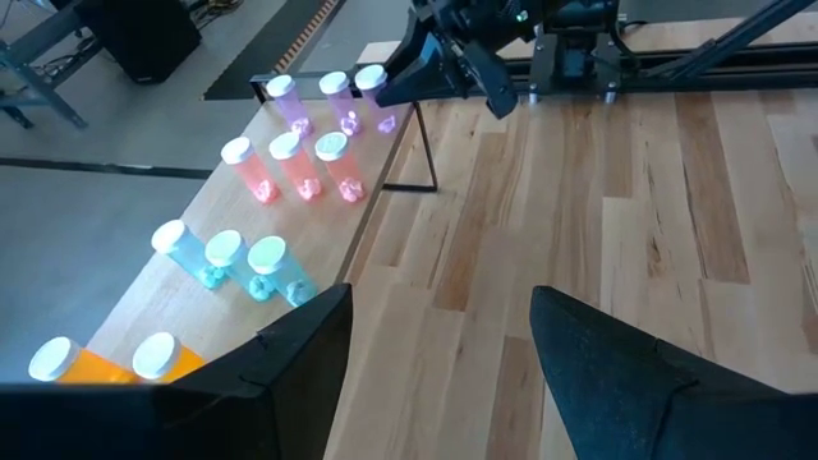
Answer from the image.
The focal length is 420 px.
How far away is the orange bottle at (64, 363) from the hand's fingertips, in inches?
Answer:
Approximately 10.9 inches.
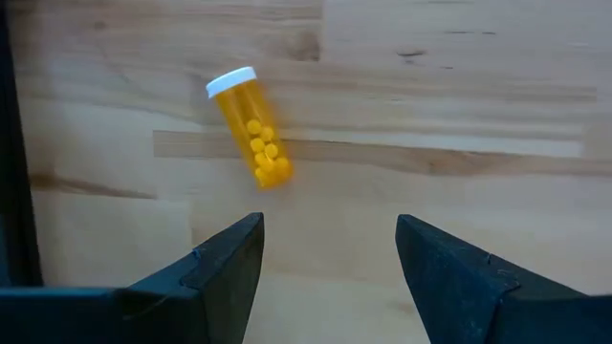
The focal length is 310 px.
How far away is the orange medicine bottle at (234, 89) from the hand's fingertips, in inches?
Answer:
Approximately 3.9 inches.
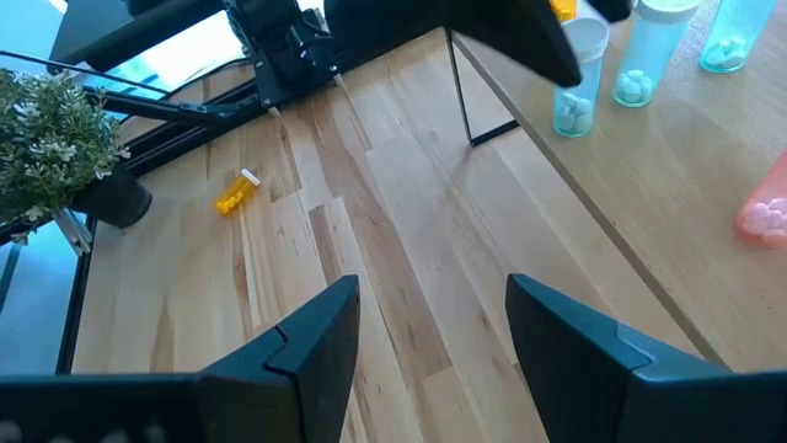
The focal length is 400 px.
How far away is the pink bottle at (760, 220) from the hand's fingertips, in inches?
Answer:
Approximately 6.4 inches.
